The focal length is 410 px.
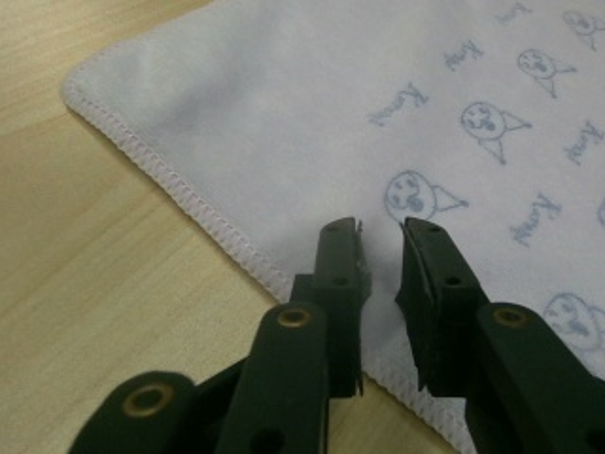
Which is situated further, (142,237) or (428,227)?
(142,237)

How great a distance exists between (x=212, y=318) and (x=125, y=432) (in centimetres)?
5.7

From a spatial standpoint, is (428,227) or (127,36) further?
(127,36)

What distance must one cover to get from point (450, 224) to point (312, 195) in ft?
0.146

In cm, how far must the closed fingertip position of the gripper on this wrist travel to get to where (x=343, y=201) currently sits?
1.8

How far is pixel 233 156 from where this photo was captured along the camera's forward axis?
4.63 inches

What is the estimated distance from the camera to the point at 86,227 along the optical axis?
0.116 metres

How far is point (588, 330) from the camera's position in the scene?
0.366 ft

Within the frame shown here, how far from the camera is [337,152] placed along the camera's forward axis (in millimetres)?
128

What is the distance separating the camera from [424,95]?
15.6 centimetres

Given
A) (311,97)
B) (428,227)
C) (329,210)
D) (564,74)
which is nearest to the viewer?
(428,227)

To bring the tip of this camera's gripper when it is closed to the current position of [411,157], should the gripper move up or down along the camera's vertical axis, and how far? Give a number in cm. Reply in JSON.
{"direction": "up", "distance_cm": 3.1}

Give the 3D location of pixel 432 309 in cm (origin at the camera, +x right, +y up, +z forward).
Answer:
(2.3, -1.5, 7.2)

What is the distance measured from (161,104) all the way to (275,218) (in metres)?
0.048

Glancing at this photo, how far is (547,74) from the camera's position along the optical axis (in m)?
0.179

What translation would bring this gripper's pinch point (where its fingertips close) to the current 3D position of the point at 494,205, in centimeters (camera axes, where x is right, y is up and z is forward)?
(4.4, 1.5, 2.1)

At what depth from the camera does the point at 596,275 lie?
12.5 cm

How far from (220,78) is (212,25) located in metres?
0.027

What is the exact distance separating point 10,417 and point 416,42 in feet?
0.589

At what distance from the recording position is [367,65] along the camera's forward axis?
160mm

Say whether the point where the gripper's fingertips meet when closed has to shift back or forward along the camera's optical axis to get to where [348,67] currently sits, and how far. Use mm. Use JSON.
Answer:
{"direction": "forward", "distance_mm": 46}

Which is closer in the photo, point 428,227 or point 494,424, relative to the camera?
point 494,424

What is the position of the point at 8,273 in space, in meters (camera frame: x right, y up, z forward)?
(-0.072, -0.011, 0.108)

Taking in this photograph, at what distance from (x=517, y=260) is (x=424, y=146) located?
0.049 m

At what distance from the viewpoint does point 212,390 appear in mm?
62

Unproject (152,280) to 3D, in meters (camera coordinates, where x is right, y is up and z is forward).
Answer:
(-0.039, -0.014, 0.112)

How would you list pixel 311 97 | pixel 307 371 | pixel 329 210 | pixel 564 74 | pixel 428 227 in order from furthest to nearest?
pixel 564 74, pixel 311 97, pixel 329 210, pixel 428 227, pixel 307 371
